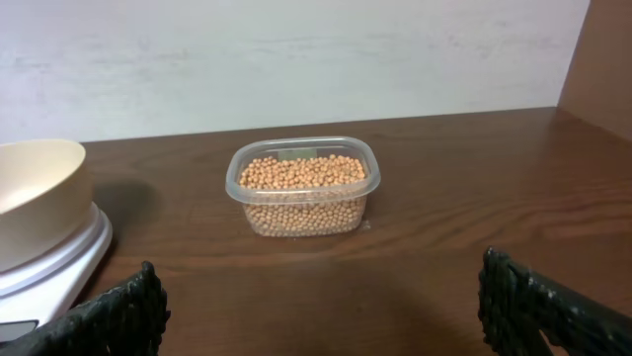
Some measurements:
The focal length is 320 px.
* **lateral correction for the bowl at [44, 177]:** left
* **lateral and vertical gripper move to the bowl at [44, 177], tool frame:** 30.5cm to the left; 7.9cm down
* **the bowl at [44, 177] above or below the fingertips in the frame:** above
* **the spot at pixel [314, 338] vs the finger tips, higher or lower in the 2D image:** lower
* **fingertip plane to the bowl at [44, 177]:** 25.2cm
